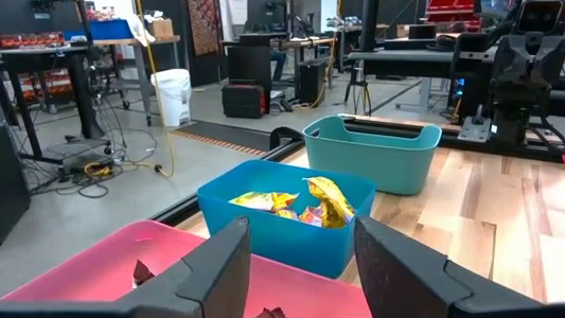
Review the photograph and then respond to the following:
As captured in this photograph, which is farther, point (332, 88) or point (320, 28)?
point (332, 88)

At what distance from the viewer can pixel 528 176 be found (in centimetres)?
56.5

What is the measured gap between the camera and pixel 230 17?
4546mm

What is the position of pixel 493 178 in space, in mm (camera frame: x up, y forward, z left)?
(-32, 560, -340)

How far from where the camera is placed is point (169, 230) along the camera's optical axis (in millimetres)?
319

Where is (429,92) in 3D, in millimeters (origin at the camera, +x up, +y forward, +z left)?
(820, 4334, -1824)

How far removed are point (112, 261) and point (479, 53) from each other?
1.835 feet

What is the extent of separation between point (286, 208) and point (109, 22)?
11.458 ft

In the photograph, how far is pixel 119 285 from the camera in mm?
327

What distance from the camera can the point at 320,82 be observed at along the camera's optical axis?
469.0cm

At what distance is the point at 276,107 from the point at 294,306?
178.19 inches

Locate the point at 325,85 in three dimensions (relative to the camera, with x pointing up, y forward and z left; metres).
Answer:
(1.065, 5.043, -0.623)

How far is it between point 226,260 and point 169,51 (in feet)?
15.536

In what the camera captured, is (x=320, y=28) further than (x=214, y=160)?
Yes

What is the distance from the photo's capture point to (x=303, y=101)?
15.486 ft

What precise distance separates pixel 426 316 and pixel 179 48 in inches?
187.65

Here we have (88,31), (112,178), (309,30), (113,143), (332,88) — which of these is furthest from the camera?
(332,88)

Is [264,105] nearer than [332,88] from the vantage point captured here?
Yes

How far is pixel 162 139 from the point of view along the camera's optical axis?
3.605 metres

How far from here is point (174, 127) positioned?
3992 millimetres

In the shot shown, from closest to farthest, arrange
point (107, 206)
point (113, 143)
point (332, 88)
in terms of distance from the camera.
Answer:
point (107, 206)
point (113, 143)
point (332, 88)

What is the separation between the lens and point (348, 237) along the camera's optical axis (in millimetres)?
330

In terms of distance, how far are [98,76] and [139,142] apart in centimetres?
116.7
